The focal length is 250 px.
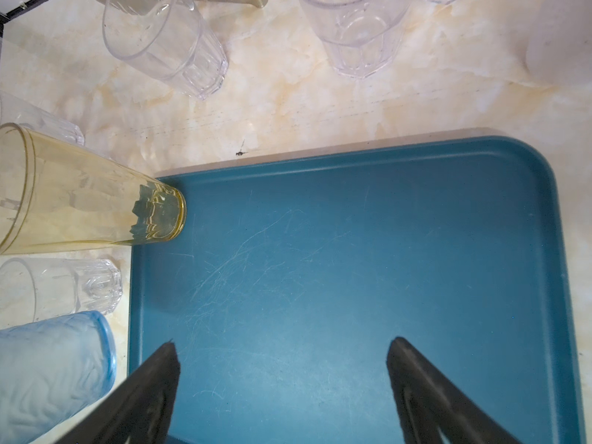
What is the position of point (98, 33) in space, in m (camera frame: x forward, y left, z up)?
(0.357, 0.301, 0.268)

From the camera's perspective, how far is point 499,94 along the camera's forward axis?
19.5 cm

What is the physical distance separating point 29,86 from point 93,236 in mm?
442

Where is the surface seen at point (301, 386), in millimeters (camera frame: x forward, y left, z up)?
(226, -4, -136)

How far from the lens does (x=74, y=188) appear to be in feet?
0.557

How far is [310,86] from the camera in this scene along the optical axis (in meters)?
0.244

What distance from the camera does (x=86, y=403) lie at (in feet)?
0.625

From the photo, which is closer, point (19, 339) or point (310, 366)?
point (19, 339)

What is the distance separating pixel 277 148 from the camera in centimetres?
25.1

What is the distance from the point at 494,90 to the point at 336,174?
13.2 cm

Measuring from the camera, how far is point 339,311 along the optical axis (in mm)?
219

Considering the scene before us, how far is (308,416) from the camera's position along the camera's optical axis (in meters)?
0.223

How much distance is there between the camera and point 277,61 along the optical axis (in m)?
0.257

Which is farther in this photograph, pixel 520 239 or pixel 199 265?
pixel 199 265

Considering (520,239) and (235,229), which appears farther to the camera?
(235,229)

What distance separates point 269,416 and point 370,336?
11.8 cm

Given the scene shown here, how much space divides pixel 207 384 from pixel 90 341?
0.405 ft

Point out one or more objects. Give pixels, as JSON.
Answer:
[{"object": "clear faceted glass", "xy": [53, 287]}, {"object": "taller amber glass", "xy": [72, 199]}]
